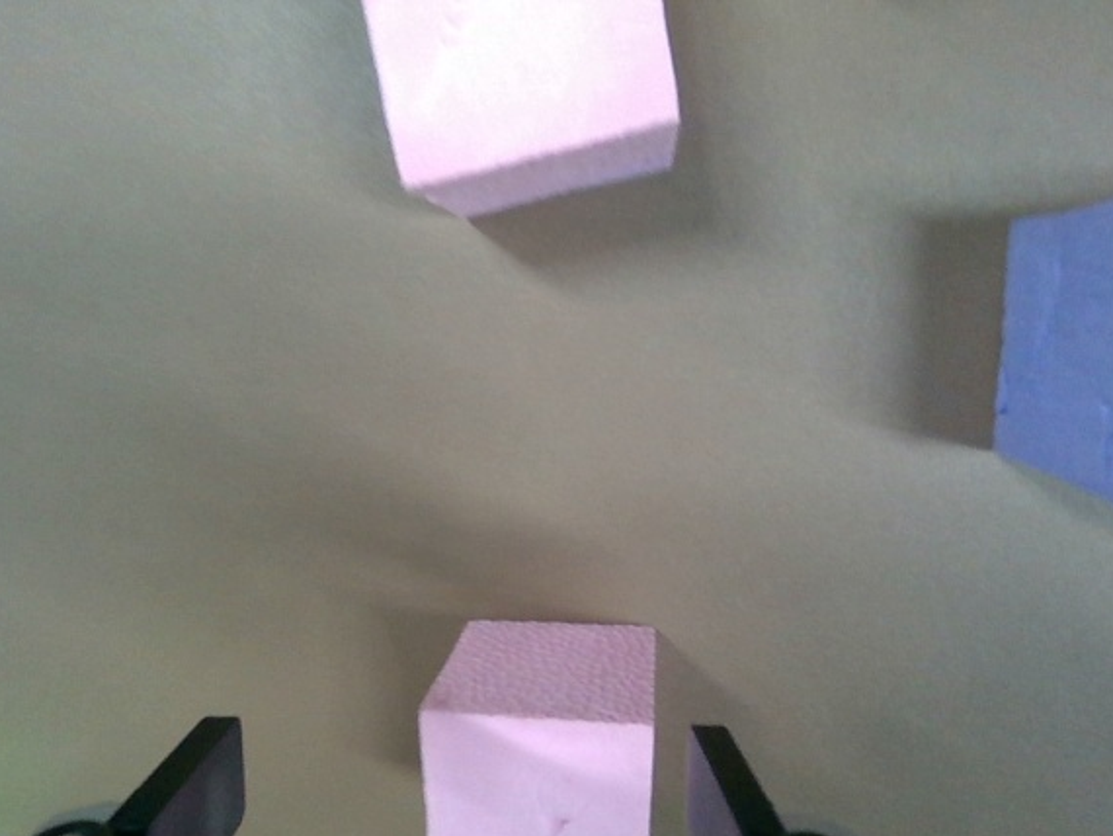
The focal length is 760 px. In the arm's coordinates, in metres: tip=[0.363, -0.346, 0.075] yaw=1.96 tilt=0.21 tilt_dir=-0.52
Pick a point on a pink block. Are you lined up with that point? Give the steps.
Pink block: at (539, 708)
Spot straight below the gripper: (496, 687)
Offset right in the image: about 0.012 m
Offset up in the image: about -0.003 m
Image right, in the arm's axes = (cos(yaw), sin(yaw)) = (cos(1.96), sin(1.96)) = (-0.379, 0.925)
Image up, in the arm's axes = (-sin(yaw), cos(yaw)) = (-0.925, -0.379)
Move = offset right * image right + offset up * image up = 0.012 * (-0.379, 0.925) + (-0.003) * (-0.925, -0.379) = (-0.002, 0.012) m
Goal = tip + move = (0.363, -0.346) + (-0.002, 0.012) = (0.361, -0.334) m
Distance to move = sqrt((-0.002)^2 + 0.012^2) = 0.012 m
Lined up (within 0.02 m)? 0.012 < 0.02, so yes
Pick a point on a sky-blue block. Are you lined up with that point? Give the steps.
Sky-blue block: at (1065, 379)
Spot straight below the gripper: (496, 687)
Offset right in the image: about 0.132 m
Offset up in the image: about 0.079 m
Image right, in the arm's axes = (cos(yaw), sin(yaw)) = (cos(1.96), sin(1.96)) = (-0.379, 0.925)
Image up, in the arm's axes = (-sin(yaw), cos(yaw)) = (-0.925, -0.379)
Move = offset right * image right + offset up * image up = 0.132 * (-0.379, 0.925) + 0.079 * (-0.925, -0.379) = (-0.123, 0.092) m
Goal = tip + move = (0.363, -0.346) + (-0.123, 0.092) = (0.240, -0.254) m
Distance to move = sqrt((-0.123)^2 + 0.092^2) = 0.154 m
Lined up (within 0.02 m)? 0.154 >= 0.02, so no
